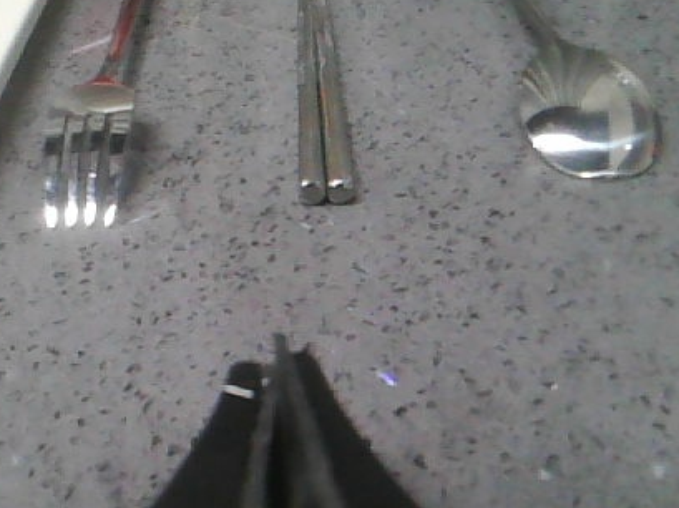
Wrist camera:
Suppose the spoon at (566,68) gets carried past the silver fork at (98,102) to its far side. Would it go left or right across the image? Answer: Left
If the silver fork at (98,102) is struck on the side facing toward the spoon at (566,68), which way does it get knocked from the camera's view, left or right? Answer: Left
